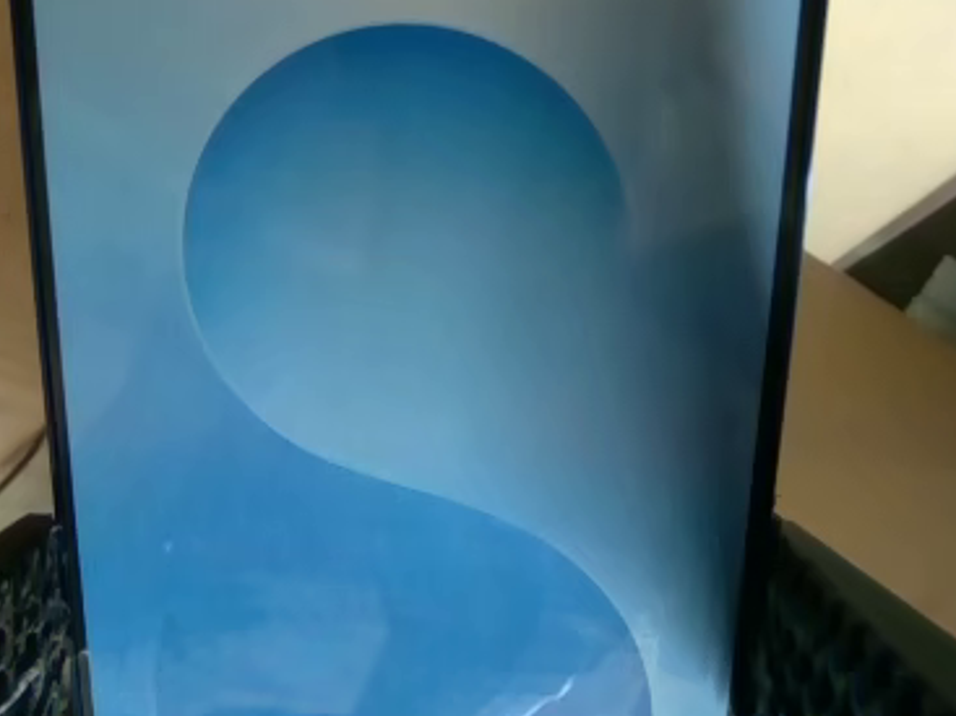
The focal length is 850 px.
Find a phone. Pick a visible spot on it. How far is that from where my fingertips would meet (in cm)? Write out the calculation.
Where the fingertips would meet: pixel (409, 566), depth: about 9.5 cm
Phone: pixel (420, 27), depth: about 8.1 cm
Forward = object depth - fingertip depth = 8.1 - 9.5 = -1.4 cm
Right of the fingertips: about 0.1 cm
Down from the fingertips: about -5.7 cm
Distance = sqrt(forward^2 + right^2 + down^2) = sqrt((-1.4)^2 + 0.1^2 + (-5.7)^2) = 5.9 cm
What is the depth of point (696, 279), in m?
0.085
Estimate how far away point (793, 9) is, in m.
0.080
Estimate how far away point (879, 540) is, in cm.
87.7
